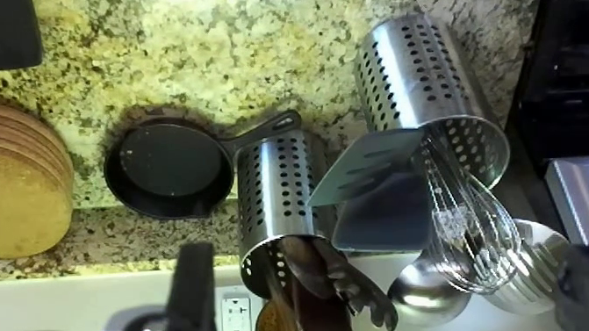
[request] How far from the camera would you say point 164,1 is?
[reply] Approximately 675 millimeters.
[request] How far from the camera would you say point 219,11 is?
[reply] Approximately 688 millimeters.
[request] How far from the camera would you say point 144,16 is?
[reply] Approximately 683 millimeters.
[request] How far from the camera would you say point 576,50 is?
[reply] Approximately 755 millimeters.
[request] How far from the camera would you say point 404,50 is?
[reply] Approximately 668 millimeters.
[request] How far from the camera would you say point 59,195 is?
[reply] Approximately 739 millimeters.
